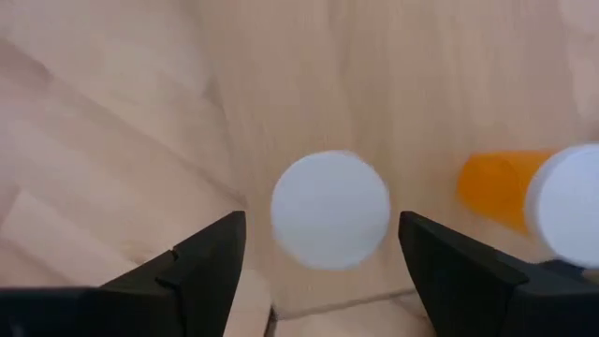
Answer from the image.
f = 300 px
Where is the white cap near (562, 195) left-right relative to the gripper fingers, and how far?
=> 8.8 cm to the right
